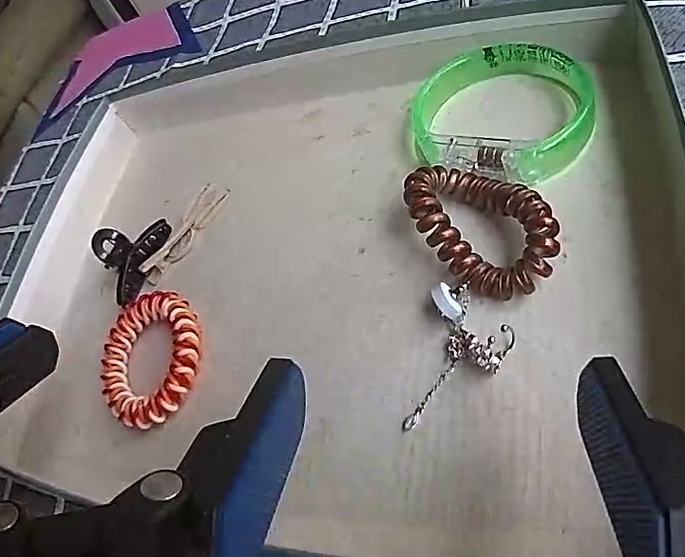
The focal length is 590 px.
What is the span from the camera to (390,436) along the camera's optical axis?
0.181 metres

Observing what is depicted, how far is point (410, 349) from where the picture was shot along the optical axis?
19.4 centimetres

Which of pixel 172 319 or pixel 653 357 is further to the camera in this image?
pixel 172 319

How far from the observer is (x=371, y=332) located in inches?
7.99

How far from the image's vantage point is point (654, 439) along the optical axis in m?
0.083

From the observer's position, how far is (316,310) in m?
0.217

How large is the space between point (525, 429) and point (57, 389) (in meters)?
0.214

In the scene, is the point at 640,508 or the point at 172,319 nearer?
the point at 640,508

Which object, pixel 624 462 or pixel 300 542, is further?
pixel 300 542

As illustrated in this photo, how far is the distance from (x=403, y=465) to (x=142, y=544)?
11.6 centimetres

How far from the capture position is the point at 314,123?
0.272m

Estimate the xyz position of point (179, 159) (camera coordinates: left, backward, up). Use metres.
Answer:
(0.090, -0.304, 0.062)

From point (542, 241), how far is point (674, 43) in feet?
0.430

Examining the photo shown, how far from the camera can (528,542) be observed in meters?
0.148

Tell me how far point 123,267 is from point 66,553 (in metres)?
0.189

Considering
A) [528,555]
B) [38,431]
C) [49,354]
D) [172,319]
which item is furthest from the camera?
[38,431]

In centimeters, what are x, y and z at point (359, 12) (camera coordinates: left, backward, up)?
(-0.6, -31.9, 15.5)

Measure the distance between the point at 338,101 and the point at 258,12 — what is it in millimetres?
144

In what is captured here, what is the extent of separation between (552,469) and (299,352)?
0.318 ft

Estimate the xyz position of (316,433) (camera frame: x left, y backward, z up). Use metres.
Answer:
(0.010, -0.192, -0.052)

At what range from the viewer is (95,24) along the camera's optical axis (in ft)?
3.544

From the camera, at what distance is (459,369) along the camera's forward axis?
183 mm

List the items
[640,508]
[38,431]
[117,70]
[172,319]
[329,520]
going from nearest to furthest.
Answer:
[640,508]
[329,520]
[172,319]
[38,431]
[117,70]
